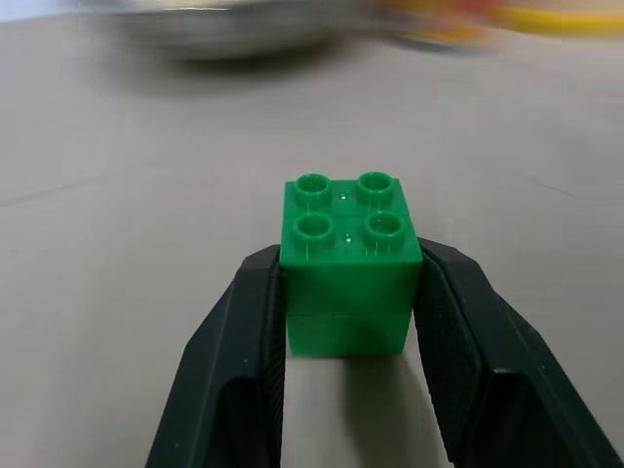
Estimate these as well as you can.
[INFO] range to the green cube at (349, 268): 0.09 m
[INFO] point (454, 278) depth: 0.07 m
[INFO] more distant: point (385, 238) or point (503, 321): point (385, 238)
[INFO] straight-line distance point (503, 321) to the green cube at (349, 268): 0.03 m
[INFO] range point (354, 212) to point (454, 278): 0.03 m
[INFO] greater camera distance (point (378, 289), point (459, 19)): point (459, 19)
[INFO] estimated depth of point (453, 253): 0.08 m
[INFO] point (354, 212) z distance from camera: 0.10 m
